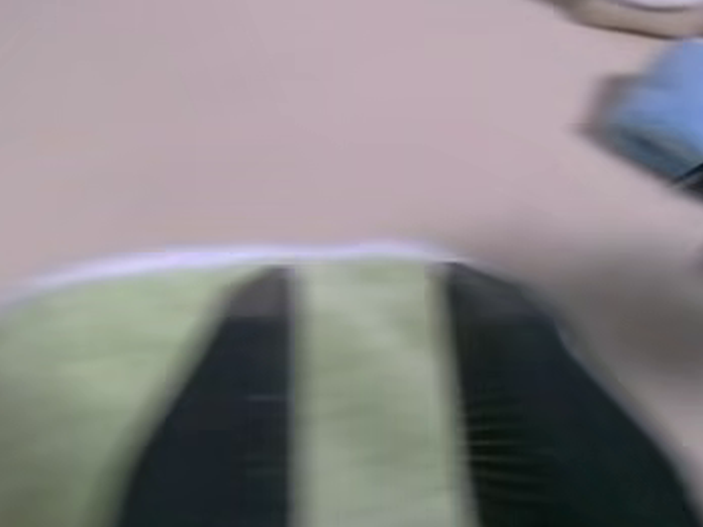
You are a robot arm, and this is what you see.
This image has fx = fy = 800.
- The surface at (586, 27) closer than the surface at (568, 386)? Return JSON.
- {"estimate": false}
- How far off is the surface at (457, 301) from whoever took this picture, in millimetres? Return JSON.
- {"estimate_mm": 87}
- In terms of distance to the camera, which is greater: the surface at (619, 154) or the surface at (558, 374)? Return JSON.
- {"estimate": "surface at (619, 154)"}
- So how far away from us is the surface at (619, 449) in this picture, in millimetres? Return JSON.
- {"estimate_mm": 69}
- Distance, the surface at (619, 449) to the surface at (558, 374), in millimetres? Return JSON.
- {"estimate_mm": 9}
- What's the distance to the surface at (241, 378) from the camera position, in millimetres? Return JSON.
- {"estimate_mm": 73}
